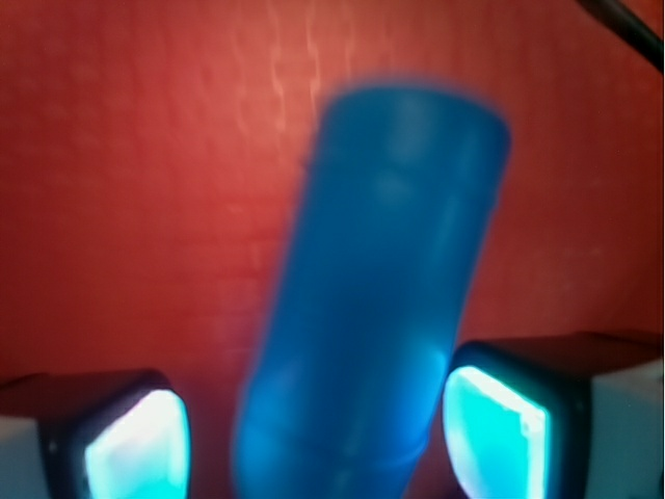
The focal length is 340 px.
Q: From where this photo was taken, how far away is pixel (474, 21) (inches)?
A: The depth is 4.0 inches.
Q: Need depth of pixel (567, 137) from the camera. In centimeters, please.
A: Approximately 10.7 centimeters.
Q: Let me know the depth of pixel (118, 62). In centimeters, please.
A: I'd estimate 10.1 centimeters.
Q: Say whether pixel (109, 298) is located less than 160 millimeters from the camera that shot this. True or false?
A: true
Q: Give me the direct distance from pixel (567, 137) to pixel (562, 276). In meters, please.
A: About 0.046 meters.
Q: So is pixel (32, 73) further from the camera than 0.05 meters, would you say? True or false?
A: true
